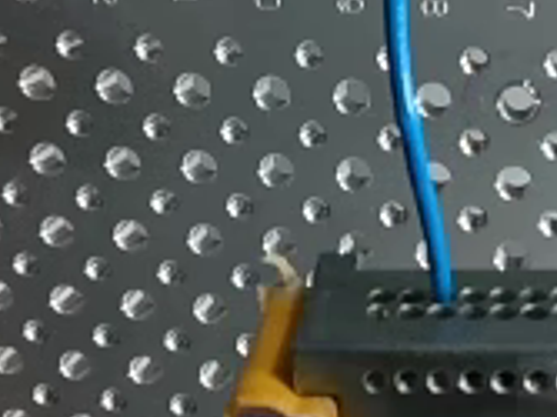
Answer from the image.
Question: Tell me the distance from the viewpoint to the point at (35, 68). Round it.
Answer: 26 cm or so.

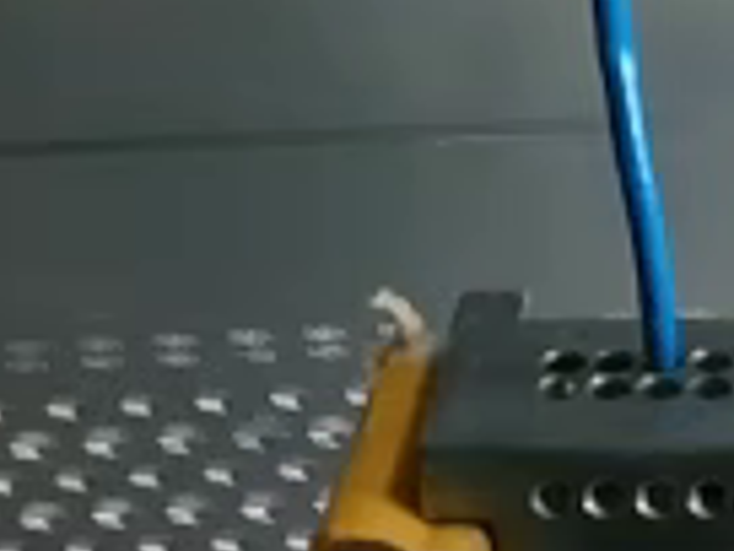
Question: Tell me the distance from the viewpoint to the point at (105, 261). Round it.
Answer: 45 cm or so.

